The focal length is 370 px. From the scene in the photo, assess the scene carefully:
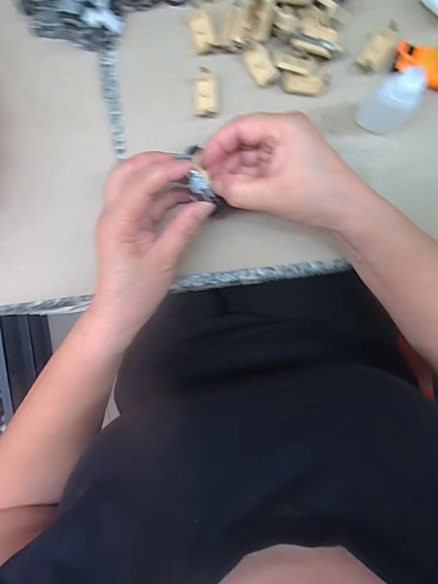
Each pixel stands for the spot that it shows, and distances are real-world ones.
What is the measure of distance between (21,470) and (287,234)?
0.918ft

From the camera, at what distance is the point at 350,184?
24.4 centimetres

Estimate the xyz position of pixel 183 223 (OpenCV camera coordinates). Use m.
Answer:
(-0.025, -0.049, 0.254)

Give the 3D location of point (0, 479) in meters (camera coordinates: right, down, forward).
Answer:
(-0.172, 0.146, 0.295)

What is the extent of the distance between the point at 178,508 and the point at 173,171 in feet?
0.621

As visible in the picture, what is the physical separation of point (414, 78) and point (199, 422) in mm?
264

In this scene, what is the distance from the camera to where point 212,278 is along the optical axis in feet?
1.041

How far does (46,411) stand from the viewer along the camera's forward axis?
0.287m

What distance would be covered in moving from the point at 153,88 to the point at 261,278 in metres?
0.184

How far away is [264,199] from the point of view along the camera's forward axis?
0.242 meters

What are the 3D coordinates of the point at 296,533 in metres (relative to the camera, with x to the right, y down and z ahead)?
(0.033, 0.104, 0.169)

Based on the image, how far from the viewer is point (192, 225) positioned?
0.257 m

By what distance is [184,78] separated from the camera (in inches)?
11.60

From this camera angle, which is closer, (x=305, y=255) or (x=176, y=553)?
(x=176, y=553)

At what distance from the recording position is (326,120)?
30.3 cm

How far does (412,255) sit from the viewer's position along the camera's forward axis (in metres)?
0.260

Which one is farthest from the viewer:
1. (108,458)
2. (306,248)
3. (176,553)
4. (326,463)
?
(306,248)

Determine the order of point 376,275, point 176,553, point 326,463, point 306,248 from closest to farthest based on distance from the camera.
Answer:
point 176,553 → point 326,463 → point 376,275 → point 306,248

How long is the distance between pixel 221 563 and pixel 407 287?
8.15 inches

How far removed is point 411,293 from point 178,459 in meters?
0.195

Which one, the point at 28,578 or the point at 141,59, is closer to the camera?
the point at 28,578

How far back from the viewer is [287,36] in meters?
0.276

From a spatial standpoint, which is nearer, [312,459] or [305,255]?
[312,459]
